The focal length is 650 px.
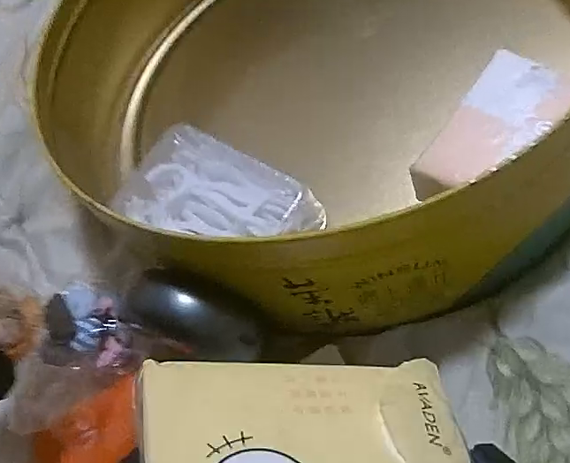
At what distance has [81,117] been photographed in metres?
0.325

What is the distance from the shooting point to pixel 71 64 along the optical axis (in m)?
0.323

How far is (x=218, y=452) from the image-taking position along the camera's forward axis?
111 mm

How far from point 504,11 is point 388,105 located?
8.5 cm

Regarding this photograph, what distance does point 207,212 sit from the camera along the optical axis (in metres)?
0.278

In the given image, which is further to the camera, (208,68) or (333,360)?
(208,68)

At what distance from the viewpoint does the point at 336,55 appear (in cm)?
34.0

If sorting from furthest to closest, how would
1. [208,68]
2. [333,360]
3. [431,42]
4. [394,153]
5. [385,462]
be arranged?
[208,68], [431,42], [394,153], [333,360], [385,462]

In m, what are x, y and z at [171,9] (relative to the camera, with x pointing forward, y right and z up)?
(0.388, -0.071, 0.138)

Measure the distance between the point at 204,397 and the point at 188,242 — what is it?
0.098 metres

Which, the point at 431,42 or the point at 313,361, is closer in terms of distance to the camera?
the point at 313,361

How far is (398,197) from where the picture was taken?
0.929ft

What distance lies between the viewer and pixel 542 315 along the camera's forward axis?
0.764 ft

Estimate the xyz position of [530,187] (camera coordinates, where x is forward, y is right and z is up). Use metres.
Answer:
(0.203, 0.079, 0.015)

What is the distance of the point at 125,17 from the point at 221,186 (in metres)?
0.150

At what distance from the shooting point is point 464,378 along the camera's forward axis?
23.4cm

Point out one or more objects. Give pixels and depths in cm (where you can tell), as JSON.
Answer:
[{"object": "pink box", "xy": [504, 114], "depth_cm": 25.0}, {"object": "round yellow tin", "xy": [504, 255], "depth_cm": 23.3}, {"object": "clear plastic case", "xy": [221, 189]}]

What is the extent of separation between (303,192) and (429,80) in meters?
0.096
